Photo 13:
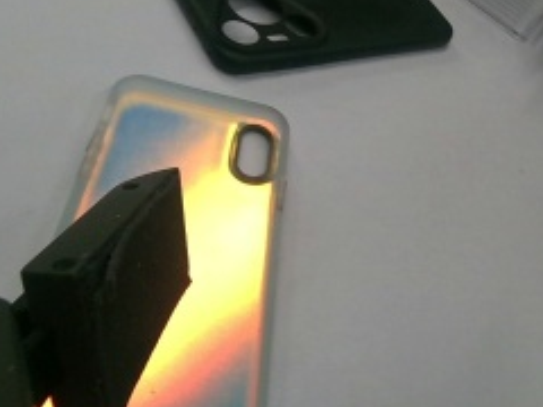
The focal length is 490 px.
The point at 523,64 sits 317 mm from the camera.
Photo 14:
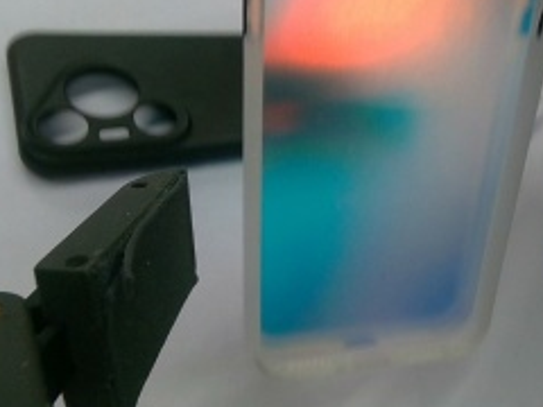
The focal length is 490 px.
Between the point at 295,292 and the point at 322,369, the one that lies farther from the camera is the point at 322,369.
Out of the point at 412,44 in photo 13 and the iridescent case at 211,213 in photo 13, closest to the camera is the iridescent case at 211,213 in photo 13.
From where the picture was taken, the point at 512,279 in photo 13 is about 216 mm away.
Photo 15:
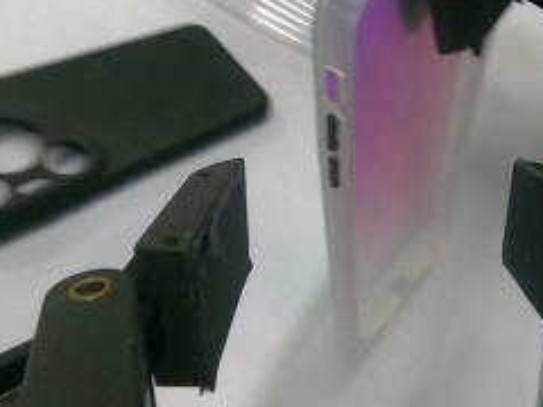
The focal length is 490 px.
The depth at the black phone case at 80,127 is 242 mm.
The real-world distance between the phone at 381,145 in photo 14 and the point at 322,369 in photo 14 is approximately 97 mm.
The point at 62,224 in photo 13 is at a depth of 177 mm.
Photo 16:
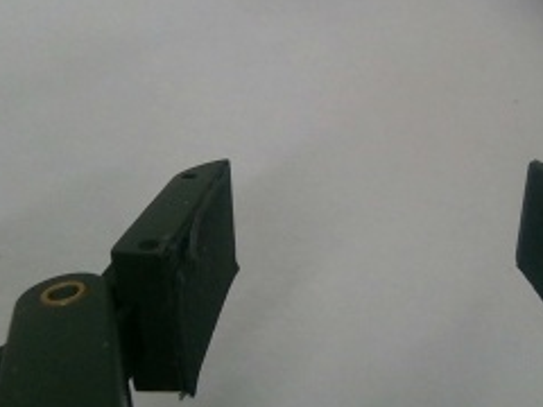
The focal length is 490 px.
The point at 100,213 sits 159 mm from the camera.
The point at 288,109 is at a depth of 196 mm.
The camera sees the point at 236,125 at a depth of 187 mm.
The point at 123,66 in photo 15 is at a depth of 269 mm.
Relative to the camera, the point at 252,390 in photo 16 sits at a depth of 147 mm.
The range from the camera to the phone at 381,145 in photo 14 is 122 mm.
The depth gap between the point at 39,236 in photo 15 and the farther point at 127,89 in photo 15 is 41 mm.
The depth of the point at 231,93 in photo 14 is 238 mm.
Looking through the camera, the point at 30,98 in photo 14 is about 207 mm away.
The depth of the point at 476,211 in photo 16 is 199 mm.
